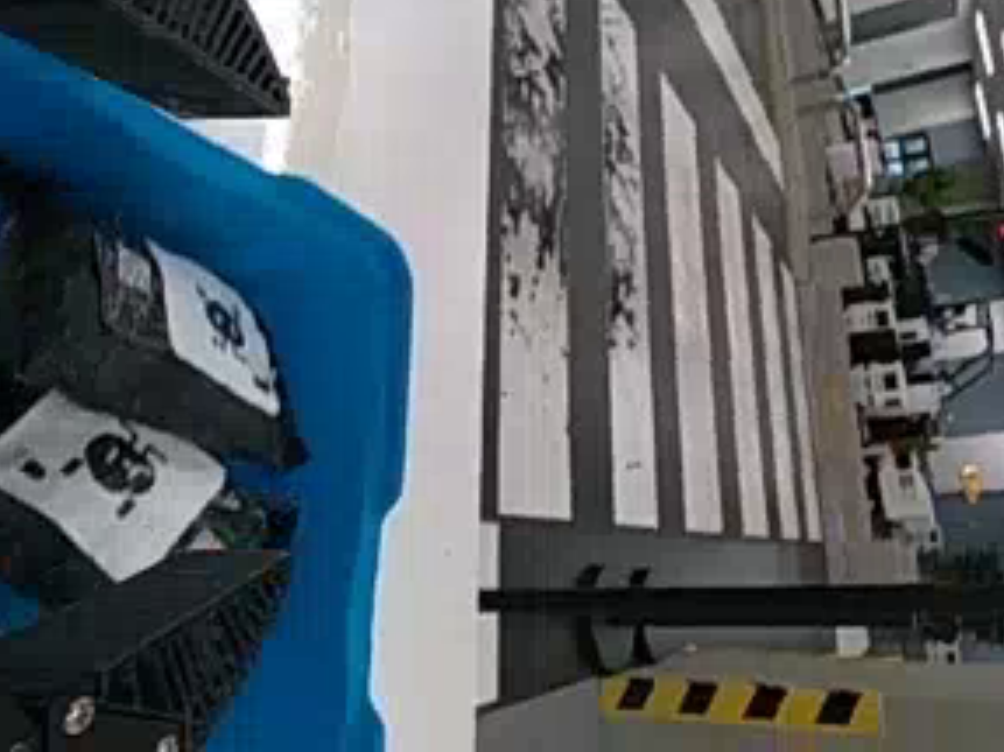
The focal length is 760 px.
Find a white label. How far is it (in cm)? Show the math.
Location: (110, 477)
Endpoints: (29, 413), (183, 534)
Span in the image = sqrt((183 - 29)^2 + (534 - 413)^2) = 196 px
True span ≈ 6.4 cm
Depth = focal length * true span / span in the image = 760 * 6.4 / 196 = 24.8 cm
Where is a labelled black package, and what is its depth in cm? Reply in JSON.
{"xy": [117, 323], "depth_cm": 21.5}
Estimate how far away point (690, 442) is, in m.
3.376
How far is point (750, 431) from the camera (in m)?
4.346
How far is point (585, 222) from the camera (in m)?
2.693
